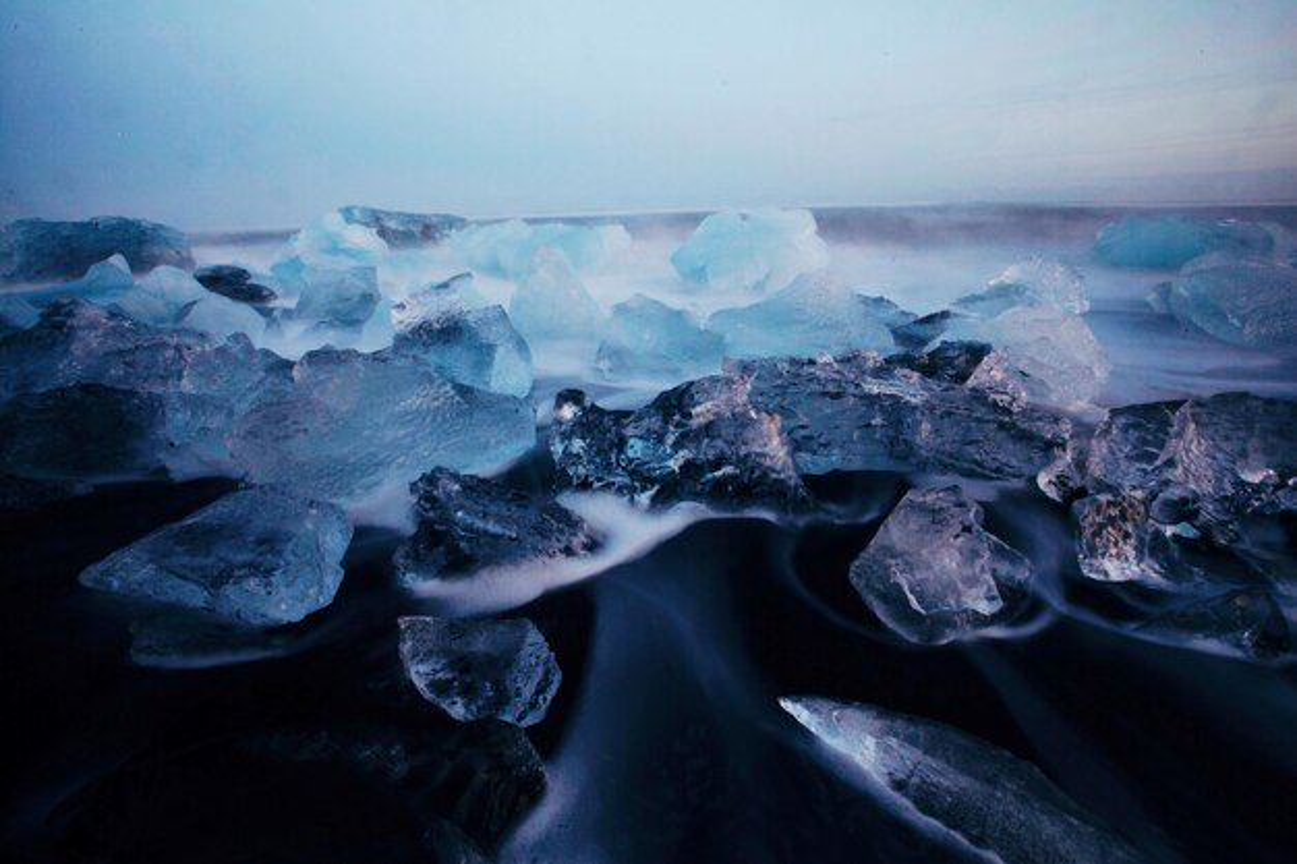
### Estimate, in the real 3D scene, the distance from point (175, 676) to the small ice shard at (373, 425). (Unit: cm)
68.6 centimeters

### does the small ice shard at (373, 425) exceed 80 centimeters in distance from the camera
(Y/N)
Y

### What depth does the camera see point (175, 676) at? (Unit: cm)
109.7 centimeters

